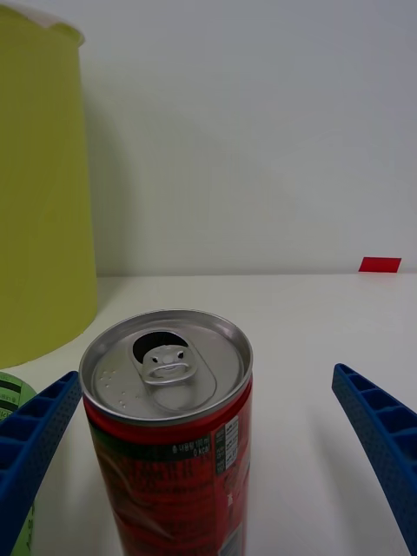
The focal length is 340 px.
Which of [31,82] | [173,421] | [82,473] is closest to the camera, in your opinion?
[173,421]

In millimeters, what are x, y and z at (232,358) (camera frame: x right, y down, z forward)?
(8, 25, 106)

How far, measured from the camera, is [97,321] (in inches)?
12.51

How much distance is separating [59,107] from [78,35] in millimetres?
62

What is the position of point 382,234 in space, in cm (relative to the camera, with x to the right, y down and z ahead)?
(19.6, -5.0, 37.9)

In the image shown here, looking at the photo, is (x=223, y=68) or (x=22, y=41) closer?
(x=22, y=41)

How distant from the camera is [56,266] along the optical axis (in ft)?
0.854

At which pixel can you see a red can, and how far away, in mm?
(174,434), 85 mm

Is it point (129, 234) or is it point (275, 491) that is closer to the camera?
point (275, 491)

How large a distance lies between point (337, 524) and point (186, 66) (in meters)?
0.355

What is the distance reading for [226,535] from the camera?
0.114m

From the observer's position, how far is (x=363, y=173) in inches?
13.73

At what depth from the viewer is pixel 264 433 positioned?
0.664 ft

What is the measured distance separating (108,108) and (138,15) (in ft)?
0.268

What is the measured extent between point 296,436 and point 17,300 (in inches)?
8.33

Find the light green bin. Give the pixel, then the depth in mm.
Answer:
(39,192), 230 mm

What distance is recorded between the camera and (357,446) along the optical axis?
0.629ft

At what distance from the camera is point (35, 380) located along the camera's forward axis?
0.248 m

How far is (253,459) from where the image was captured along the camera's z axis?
18.7cm
